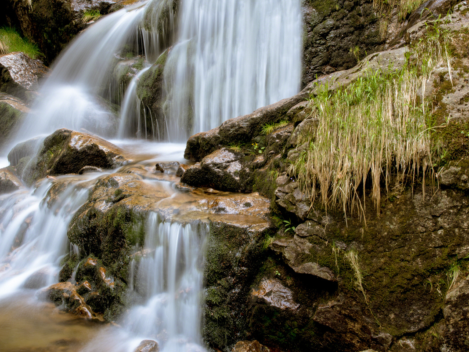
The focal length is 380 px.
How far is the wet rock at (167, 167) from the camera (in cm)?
560.9
